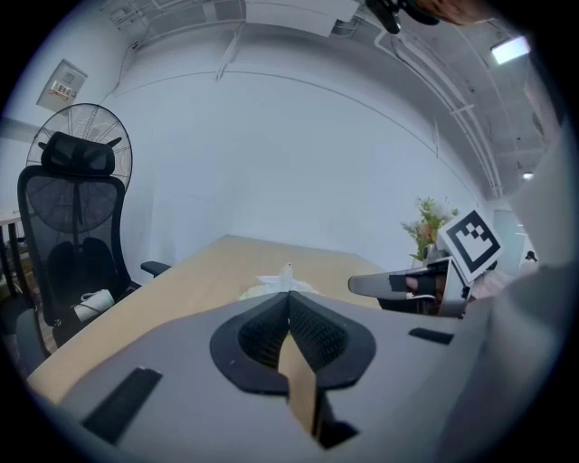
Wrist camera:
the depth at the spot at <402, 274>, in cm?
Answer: It's 13 centimeters away.
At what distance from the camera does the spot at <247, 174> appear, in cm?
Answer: That's 85 centimeters.
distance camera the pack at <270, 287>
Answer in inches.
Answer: The camera is 9 inches from the pack at <270, 287>.
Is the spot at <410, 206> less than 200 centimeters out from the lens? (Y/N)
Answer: Y.
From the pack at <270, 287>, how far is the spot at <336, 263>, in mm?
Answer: approx 546 millimeters
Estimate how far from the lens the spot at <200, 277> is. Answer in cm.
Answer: Looks like 31 centimeters.
